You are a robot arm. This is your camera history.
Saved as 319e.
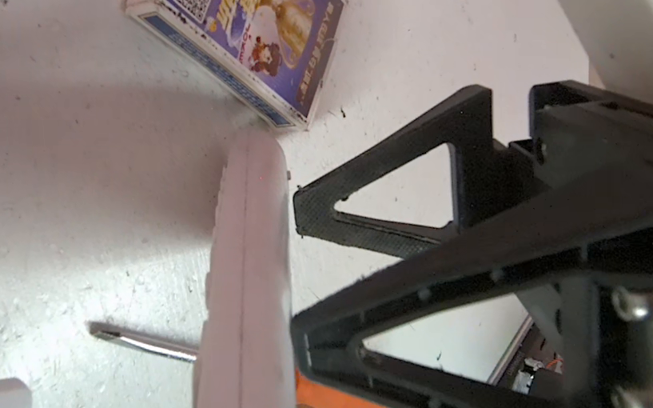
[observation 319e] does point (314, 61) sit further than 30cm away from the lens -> No
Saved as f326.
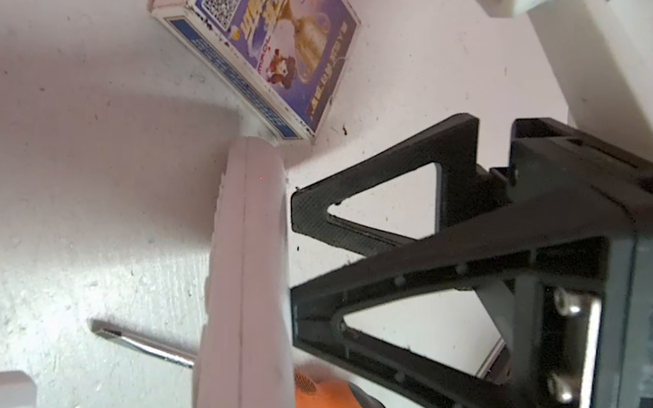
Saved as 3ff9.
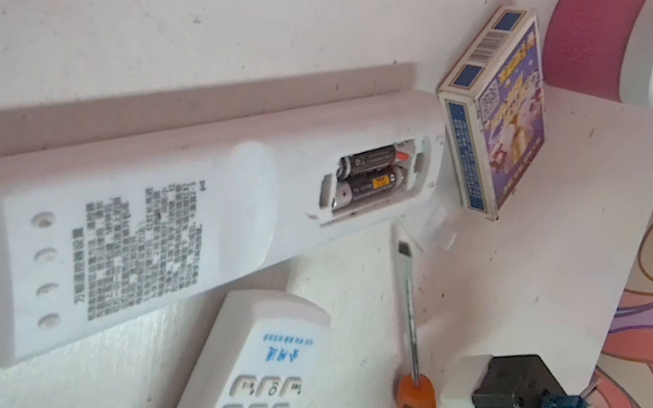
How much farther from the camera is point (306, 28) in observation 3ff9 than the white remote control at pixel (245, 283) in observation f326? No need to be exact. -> 7cm
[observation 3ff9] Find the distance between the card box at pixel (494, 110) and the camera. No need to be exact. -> About 27cm
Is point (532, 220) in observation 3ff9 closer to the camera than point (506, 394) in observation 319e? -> No
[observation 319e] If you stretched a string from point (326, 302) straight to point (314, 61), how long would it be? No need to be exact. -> About 12cm
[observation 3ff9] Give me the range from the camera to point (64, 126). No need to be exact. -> About 13cm
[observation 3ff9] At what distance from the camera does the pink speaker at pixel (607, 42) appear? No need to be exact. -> About 31cm
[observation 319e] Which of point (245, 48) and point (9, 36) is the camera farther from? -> Point (245, 48)
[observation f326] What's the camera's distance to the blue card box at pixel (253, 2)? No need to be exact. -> About 18cm
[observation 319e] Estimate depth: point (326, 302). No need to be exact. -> About 13cm
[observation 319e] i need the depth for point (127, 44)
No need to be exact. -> About 17cm
